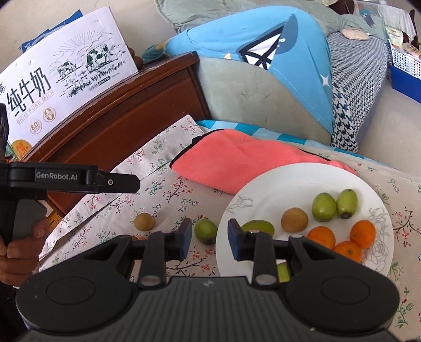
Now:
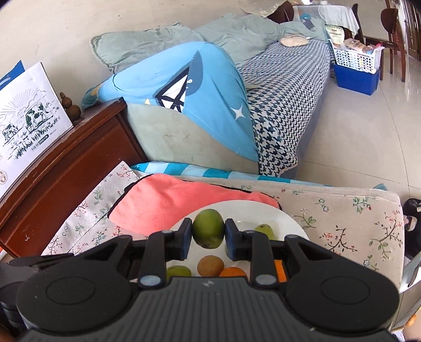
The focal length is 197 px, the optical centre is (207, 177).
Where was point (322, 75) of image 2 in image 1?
[381, 72]
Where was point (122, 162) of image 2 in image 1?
[188, 115]
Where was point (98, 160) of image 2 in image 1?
[163, 109]
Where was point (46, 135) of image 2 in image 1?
[108, 76]
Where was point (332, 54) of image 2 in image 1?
[390, 55]
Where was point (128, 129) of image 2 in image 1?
[197, 84]
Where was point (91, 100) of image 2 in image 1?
[155, 54]
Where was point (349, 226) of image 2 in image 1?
[415, 210]
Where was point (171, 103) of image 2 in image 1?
[256, 60]
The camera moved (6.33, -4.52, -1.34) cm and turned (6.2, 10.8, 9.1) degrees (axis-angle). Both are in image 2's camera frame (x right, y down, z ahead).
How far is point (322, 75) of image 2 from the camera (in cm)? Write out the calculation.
Match in image 1: (381, 72)
Lens distortion: too large to triangulate
Depth ≈ 88.5 cm
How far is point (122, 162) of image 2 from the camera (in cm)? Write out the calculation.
Match in image 1: (188, 115)
Lens distortion: too large to triangulate
Depth ≈ 46.9 cm
